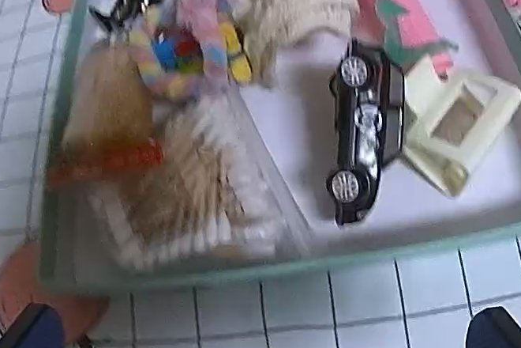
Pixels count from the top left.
### Where would the black toy car land, top or bottom, once the image is given a quarter-turn clockwise?
bottom

### Suppose a robot must pull the black toy car, not push it, so it ends up further off-centre in the image. Which side of the black toy car should the gripper hold, right or left?
right

